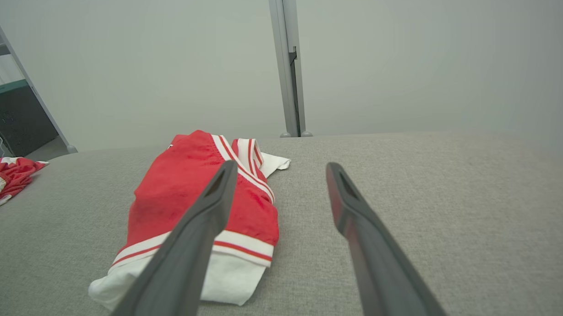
> For this image, is the surface at (x=321, y=251) less than 40 cm away from the camera?
A. Yes B. No
A
> Calculate the distance from the surface at (x=289, y=281) to the surface at (x=226, y=63).
A. 36.2 cm B. 21.2 cm C. 62.0 cm D. 12.4 cm
C
> From the camera, how far is the surface at (x=319, y=26)?
A. 105.5 cm B. 199.2 cm C. 376.2 cm D. 55.9 cm
D
> If I'm looking through this camera, how far away is the surface at (x=226, y=63)?
A. 98.7 cm B. 64.7 cm
B
